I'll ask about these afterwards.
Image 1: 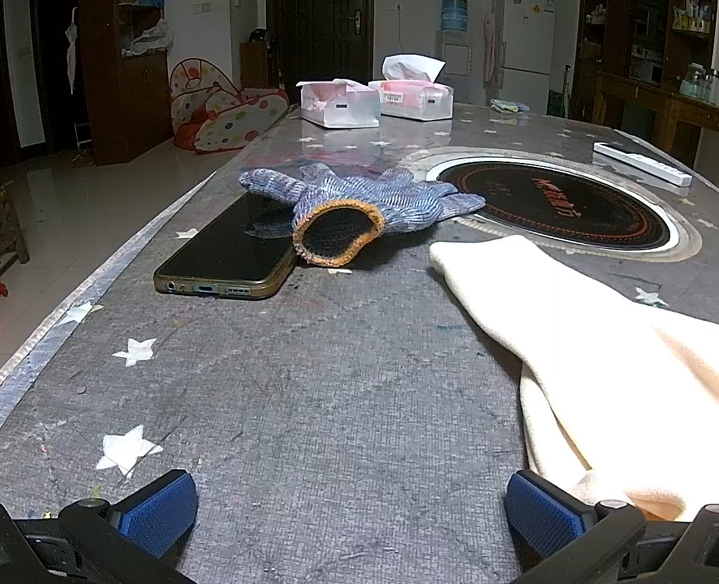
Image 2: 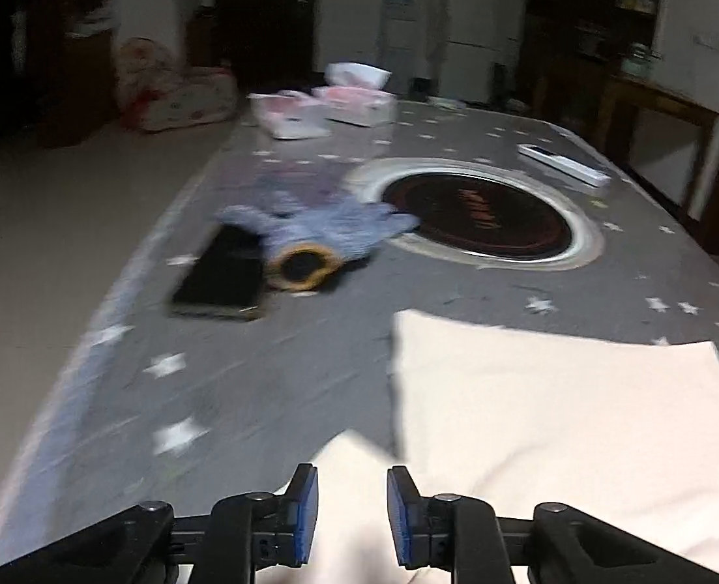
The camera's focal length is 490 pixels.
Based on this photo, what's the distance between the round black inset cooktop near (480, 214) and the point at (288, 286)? 276 millimeters
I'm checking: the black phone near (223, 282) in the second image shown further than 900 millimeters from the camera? No
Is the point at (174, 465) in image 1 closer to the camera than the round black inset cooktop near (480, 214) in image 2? Yes
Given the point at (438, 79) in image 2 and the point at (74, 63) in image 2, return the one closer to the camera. The point at (74, 63) in image 2
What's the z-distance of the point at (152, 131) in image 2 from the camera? 3106 millimeters
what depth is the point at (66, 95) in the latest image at 2941 millimeters
